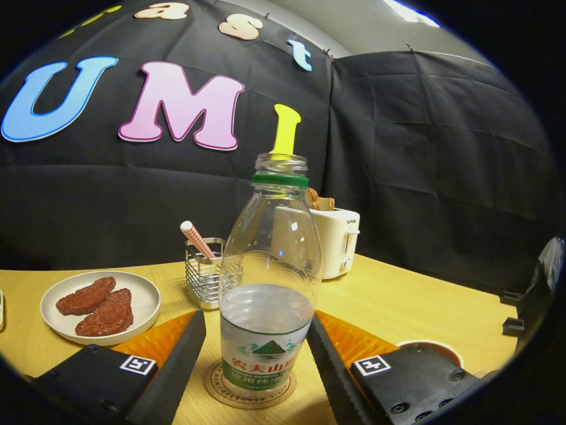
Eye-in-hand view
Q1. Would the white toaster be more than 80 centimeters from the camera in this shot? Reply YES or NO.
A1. NO

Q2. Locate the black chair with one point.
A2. Not in this picture

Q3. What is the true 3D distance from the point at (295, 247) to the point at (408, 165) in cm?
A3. 101.3

